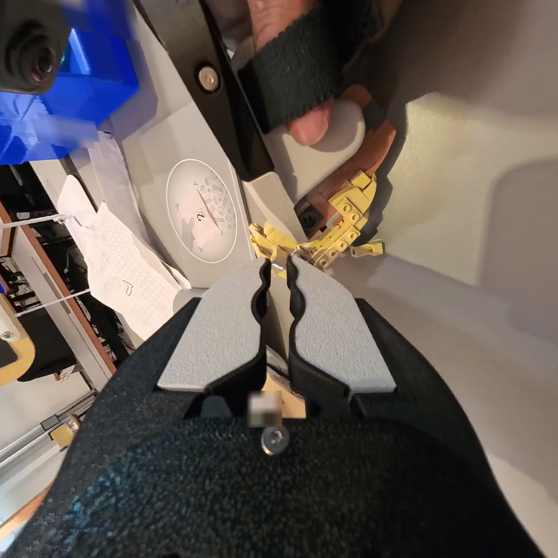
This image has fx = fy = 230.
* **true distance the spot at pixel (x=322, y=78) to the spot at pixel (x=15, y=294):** 490.9 cm
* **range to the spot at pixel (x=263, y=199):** 11.2 cm
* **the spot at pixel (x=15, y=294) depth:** 328.3 cm
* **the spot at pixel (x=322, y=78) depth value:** 8.0 cm
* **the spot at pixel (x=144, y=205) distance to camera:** 30.7 cm
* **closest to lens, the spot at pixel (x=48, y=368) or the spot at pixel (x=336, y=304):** the spot at pixel (x=336, y=304)
